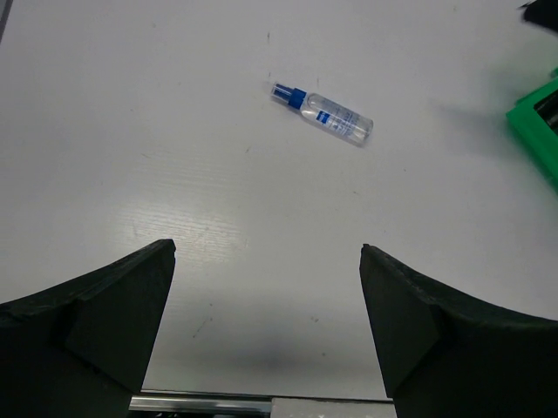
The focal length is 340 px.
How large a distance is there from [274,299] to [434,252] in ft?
0.70

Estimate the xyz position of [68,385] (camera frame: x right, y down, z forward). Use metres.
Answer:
(-0.048, 0.040, 0.077)

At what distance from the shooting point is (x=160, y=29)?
41.5cm

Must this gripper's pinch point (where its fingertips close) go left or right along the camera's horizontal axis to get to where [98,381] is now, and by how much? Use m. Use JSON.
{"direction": "left", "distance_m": 0.042}

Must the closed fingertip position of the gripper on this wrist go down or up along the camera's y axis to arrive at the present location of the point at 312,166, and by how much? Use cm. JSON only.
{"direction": "up", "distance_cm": 7.2}

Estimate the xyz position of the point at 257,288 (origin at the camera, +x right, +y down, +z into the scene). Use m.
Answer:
(-0.024, 0.086, 0.384)

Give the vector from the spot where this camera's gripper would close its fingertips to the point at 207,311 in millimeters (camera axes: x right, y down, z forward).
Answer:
(-72, 91, 220)

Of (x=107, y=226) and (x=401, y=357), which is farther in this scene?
(x=107, y=226)

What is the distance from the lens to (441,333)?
0.07 metres

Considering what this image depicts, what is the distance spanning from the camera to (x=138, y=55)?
1.324 ft

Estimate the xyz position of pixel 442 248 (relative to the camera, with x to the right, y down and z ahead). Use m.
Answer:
(0.209, 0.047, 0.435)

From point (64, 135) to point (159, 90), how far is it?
0.12m

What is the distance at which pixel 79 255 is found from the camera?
0.35 meters

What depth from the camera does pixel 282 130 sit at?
0.42 metres

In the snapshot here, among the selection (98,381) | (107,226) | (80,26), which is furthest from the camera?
(80,26)

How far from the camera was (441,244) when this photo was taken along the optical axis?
0.44 meters

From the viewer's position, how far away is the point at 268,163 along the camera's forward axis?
0.41m

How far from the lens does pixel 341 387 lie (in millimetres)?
383

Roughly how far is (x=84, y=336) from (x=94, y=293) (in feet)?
0.03

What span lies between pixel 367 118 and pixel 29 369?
442mm

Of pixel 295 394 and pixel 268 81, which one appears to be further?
pixel 268 81

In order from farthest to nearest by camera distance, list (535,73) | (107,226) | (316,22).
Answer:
(535,73)
(316,22)
(107,226)

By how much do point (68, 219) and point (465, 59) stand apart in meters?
0.56

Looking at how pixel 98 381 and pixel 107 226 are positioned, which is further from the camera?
pixel 107 226

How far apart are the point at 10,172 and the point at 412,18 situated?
54.8 cm

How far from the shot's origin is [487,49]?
0.51 m

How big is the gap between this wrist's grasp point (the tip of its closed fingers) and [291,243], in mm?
252
